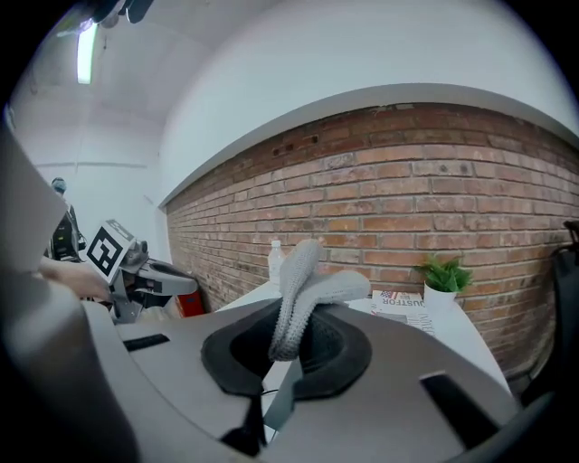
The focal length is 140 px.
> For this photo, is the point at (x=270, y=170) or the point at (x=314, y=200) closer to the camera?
point at (x=314, y=200)
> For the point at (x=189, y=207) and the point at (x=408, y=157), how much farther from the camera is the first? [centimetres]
85.6
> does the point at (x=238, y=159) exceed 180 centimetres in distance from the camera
no
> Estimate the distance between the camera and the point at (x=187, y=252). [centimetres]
132.4
